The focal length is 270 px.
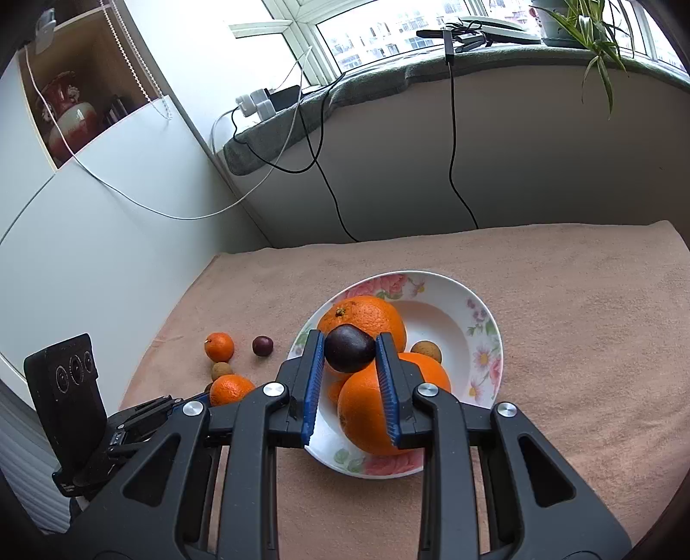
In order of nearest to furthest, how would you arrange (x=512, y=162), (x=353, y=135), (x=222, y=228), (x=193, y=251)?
(x=512, y=162) < (x=353, y=135) < (x=193, y=251) < (x=222, y=228)

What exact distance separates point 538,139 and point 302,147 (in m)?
0.388

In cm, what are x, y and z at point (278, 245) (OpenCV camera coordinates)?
(-17.9, -6.9, 68.0)

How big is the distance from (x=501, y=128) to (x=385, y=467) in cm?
40.9

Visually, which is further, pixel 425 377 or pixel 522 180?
pixel 522 180

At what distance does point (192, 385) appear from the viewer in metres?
0.295

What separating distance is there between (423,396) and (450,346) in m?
0.138

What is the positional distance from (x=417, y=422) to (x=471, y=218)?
1.357 feet

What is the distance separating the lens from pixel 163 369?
1.133ft

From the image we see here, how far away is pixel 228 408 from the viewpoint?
2.89 inches

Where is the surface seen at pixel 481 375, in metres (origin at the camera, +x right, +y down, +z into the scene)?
(0.093, 0.072, 0.155)

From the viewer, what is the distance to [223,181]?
1.841 ft

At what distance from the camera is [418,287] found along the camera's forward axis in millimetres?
233

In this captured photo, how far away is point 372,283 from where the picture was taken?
254 mm

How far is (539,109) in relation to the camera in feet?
0.783

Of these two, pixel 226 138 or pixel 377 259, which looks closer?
pixel 377 259

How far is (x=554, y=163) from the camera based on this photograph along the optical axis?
0.919ft
